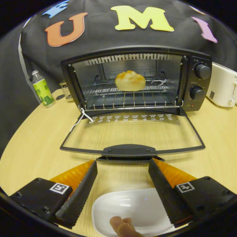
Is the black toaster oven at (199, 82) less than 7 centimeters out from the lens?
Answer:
No.
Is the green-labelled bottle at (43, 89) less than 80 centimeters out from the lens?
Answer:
Yes.
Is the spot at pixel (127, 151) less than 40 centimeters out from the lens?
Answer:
Yes.
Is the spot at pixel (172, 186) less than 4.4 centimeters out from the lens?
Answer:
No.
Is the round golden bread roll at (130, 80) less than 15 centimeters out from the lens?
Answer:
No.
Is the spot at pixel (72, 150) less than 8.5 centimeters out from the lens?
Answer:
No.
